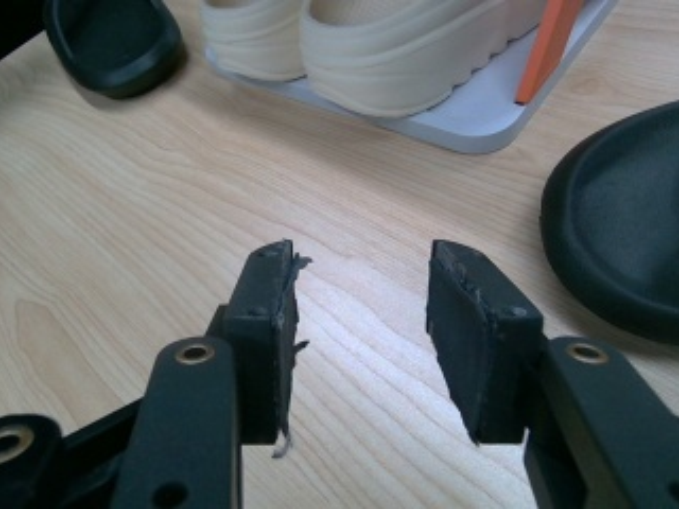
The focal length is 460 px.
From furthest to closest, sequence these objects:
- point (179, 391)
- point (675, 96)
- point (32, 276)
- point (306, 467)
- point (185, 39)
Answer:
point (185, 39) > point (32, 276) > point (675, 96) > point (306, 467) > point (179, 391)

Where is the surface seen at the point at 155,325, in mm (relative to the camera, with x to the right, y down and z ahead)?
(-91, 35, 226)

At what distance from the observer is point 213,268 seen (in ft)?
0.782

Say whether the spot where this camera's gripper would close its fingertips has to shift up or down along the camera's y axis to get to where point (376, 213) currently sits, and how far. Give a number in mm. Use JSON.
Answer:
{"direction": "up", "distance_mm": 27}

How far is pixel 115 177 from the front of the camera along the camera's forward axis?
0.301 metres

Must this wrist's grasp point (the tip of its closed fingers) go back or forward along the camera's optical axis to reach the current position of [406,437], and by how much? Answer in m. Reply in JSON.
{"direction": "forward", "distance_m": 0.058}

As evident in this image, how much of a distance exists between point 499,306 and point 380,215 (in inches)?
6.23

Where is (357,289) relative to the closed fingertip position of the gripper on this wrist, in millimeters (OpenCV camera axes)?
(3, 10, 99)

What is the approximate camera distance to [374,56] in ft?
0.726

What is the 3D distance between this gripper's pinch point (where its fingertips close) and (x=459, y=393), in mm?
36

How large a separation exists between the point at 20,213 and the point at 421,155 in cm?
26.8

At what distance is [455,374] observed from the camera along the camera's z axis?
9.1cm

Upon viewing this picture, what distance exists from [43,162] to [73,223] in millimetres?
85

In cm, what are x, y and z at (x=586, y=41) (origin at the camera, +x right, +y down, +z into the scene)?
(14.1, -12.2, 26.6)

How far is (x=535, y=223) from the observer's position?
20.9 centimetres

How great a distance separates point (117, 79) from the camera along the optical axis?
337 mm

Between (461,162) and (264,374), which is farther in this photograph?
(461,162)

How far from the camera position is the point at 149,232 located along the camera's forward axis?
0.265m

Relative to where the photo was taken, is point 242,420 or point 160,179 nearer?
point 242,420

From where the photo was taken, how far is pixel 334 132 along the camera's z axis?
0.902 feet

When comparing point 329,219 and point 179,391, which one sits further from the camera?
point 329,219

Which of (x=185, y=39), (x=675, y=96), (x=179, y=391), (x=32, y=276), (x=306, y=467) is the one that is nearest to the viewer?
(x=179, y=391)

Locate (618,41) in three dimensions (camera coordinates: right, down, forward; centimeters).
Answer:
(15.7, -12.0, 26.2)

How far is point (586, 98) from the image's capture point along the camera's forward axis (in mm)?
244

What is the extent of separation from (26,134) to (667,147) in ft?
1.394

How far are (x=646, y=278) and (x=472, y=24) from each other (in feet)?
0.481
